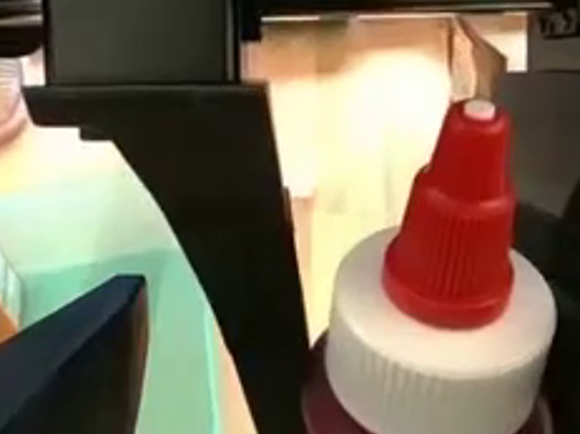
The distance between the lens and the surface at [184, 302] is 49 cm.
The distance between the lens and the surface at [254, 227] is 11 cm.
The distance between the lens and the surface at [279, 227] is 11 cm.
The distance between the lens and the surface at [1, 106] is 59 cm.
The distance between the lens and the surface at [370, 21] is 64 cm.
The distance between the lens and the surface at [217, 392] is 45 cm.
